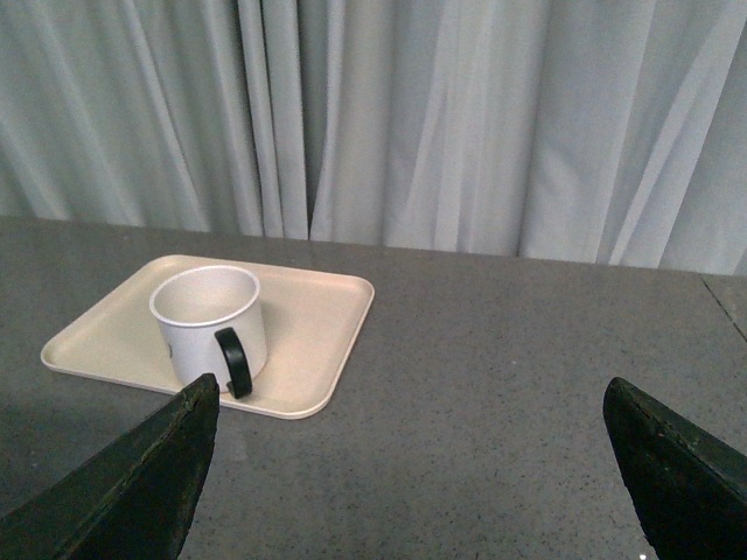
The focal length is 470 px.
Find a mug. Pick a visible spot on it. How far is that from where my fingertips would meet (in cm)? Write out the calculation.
Where the fingertips would meet: pixel (410, 390), depth ≈ 10.0 cm
Mug: pixel (206, 308), depth ≈ 46.3 cm
Forward = object depth - fingertip depth = 46.3 - 10.0 = 36.3 cm
Right of the fingertips ≈ -17.5 cm
Down from the fingertips ≈ 0.0 cm
Total distance = √(forward² + right² + down²) = √(36.3² + (-17.5)² + 0.0²) = 40.3 cm
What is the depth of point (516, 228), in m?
0.630
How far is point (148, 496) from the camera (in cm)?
7.3
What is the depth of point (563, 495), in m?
0.337
